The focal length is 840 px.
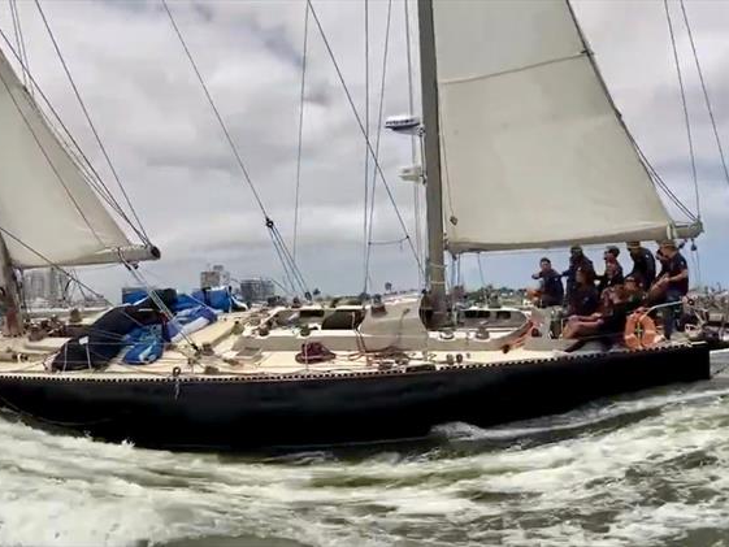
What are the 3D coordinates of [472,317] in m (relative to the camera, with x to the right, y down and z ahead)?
(1.85, 0.76, 14.50)

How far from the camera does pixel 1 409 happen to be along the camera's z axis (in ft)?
41.3

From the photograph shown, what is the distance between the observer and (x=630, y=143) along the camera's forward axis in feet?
43.7

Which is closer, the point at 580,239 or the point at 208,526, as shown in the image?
the point at 208,526

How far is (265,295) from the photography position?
69.4ft

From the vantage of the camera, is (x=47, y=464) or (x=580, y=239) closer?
(x=47, y=464)

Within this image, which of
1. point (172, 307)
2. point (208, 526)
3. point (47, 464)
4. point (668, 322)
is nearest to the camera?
point (208, 526)

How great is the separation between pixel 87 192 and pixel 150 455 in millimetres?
6058

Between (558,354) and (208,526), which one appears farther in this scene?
(558,354)

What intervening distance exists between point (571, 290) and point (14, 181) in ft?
33.7

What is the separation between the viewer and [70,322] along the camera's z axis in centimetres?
1602

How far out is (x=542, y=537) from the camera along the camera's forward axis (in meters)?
7.21

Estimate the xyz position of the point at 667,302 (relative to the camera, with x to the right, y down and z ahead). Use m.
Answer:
(4.31, 0.41, 12.09)

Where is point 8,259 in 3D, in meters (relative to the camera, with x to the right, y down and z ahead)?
(-7.10, -0.28, 16.45)

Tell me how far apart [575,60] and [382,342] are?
550 cm

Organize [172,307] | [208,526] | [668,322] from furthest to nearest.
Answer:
[172,307], [668,322], [208,526]

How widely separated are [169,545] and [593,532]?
3674mm

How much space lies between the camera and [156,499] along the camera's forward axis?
28.5 feet

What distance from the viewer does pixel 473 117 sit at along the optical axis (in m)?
13.8

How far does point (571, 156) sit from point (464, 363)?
4.29m

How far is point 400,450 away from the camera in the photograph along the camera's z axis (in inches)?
429

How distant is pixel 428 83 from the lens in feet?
46.3

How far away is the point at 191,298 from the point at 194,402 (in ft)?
14.1
